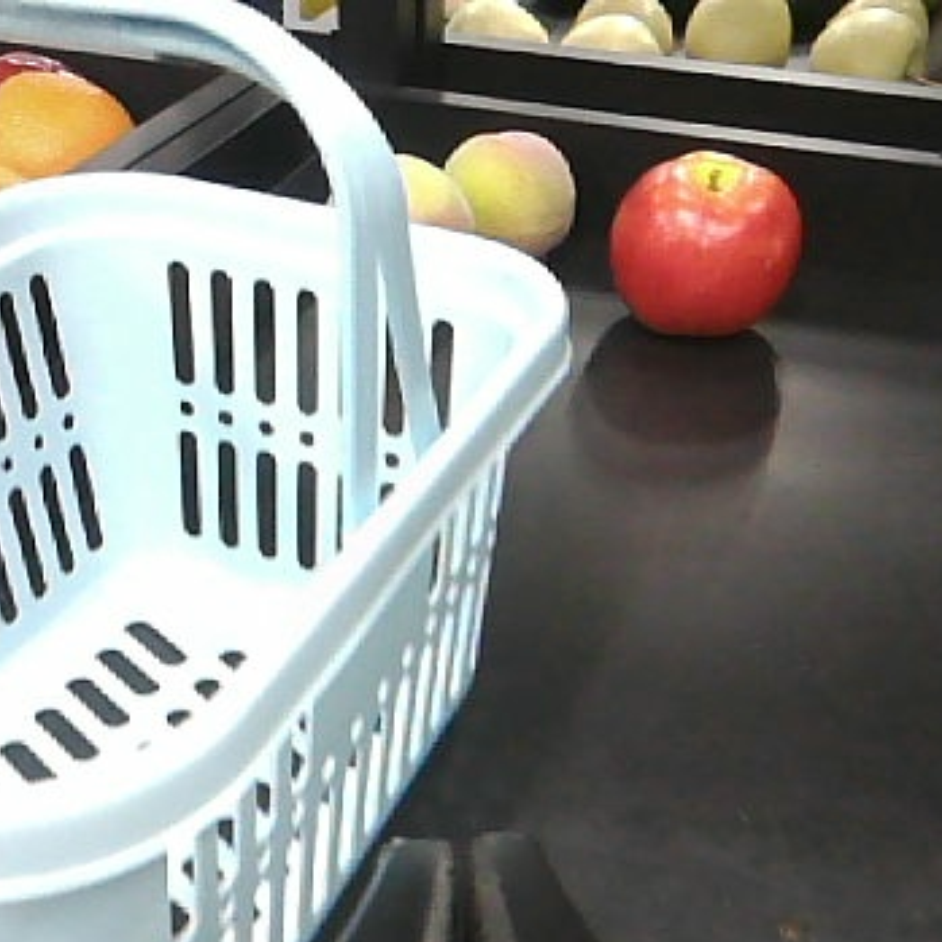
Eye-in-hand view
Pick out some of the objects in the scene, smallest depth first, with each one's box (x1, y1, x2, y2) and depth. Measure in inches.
red apple: [610, 151, 802, 337]; 26.8 in
green pear: [810, 5, 923, 81]; 38.3 in

